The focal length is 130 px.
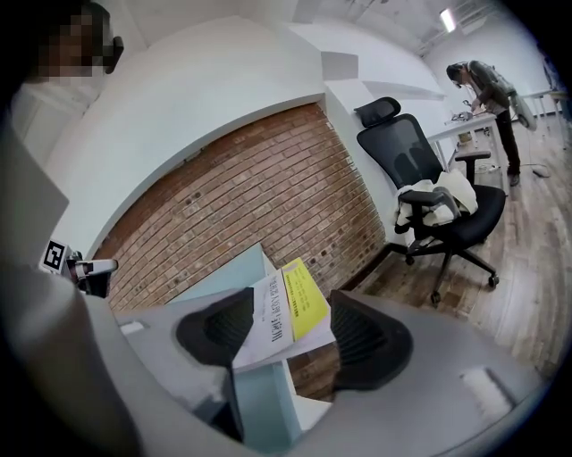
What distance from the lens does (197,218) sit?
0.69 m

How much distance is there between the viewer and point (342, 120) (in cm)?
75.5

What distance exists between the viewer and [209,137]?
594 millimetres

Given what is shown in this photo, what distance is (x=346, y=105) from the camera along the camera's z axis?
672 millimetres

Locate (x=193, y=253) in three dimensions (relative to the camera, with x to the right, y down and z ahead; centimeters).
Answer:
(-57.0, 16.6, 69.9)

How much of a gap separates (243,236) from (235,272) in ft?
0.95

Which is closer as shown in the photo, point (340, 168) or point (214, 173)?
point (214, 173)

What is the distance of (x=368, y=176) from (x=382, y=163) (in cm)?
22.5

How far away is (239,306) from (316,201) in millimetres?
838

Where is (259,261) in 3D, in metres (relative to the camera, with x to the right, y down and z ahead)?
(-0.110, 0.134, 0.476)

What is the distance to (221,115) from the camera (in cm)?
56.1

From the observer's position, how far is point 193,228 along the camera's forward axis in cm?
69.3

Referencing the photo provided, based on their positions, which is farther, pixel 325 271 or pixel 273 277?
pixel 325 271

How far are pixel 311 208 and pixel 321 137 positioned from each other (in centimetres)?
50.8

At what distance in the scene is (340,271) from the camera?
932 mm

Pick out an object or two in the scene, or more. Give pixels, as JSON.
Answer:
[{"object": "book", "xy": [279, 323]}]

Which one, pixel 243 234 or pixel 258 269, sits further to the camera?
pixel 243 234

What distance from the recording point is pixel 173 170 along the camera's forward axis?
2.087 ft
